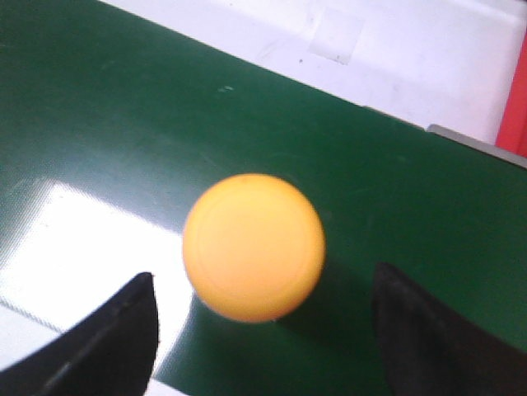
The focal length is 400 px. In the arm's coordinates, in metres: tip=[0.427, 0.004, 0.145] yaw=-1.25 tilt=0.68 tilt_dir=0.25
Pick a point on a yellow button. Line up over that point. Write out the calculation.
Yellow button: at (255, 243)
Going straight down, the gripper lands at: (271, 300)
Error right in the picture ≈ -0.004 m
Error up in the picture ≈ 0.013 m
Picture right, in the arm's axes = (cos(yaw), sin(yaw)) = (cos(-1.25), sin(-1.25)) = (0.315, -0.949)
Picture up, in the arm's axes = (-sin(yaw), cos(yaw)) = (0.949, 0.315)
Move = error right × picture right + error up × picture up = -0.004 × (0.315, -0.949) + 0.013 × (0.949, 0.315) = (0.011, 0.008) m
Goal = tip + move = (0.427, 0.004) + (0.011, 0.008) = (0.438, 0.012) m
Length of the move = √(0.011² + 0.008²) = 0.014 m
Already lined up (within 0.02 m)? 0.014 < 0.02, so yes
